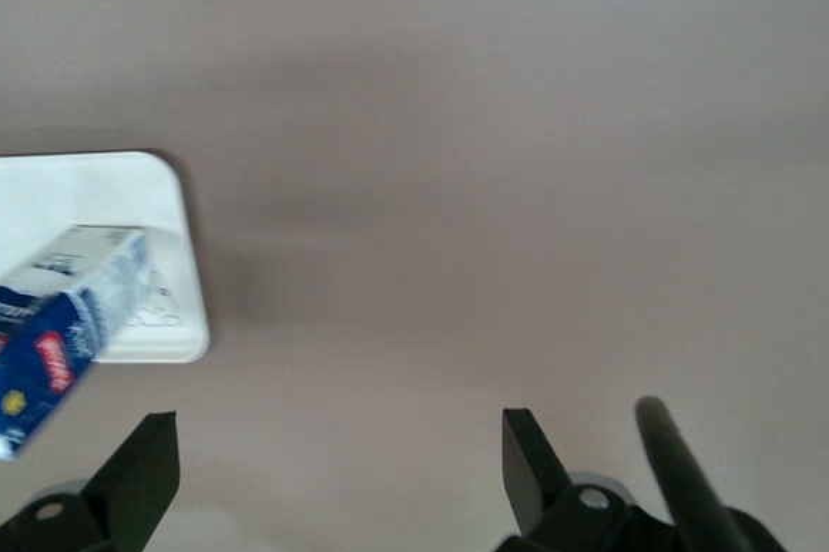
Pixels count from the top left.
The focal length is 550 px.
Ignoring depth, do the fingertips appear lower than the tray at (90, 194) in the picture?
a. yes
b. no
a

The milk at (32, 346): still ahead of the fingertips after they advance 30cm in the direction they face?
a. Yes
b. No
b

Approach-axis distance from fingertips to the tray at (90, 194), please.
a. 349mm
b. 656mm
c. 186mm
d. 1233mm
a

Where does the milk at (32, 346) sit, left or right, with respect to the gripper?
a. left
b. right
a

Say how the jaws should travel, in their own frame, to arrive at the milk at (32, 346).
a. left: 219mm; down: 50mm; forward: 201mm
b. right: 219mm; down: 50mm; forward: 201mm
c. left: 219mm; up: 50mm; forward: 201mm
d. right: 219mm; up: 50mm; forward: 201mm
a

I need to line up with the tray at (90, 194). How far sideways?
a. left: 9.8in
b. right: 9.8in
a

